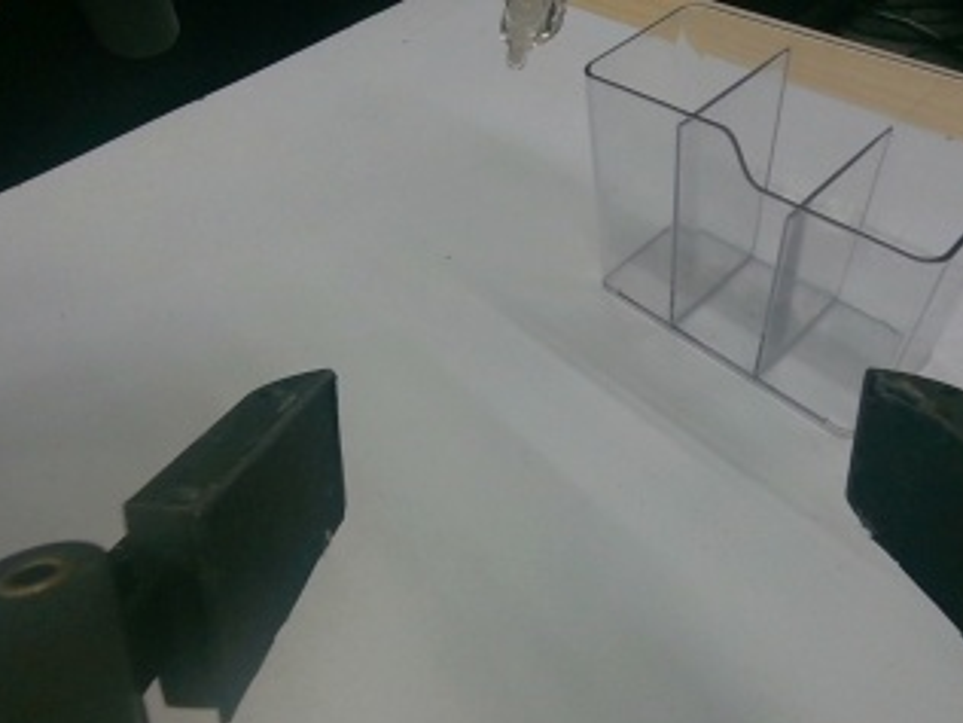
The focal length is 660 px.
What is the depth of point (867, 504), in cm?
9.3
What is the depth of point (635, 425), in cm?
25.2
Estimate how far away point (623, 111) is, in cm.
21.8
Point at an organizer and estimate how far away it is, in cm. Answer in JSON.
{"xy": [818, 260], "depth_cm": 19.5}
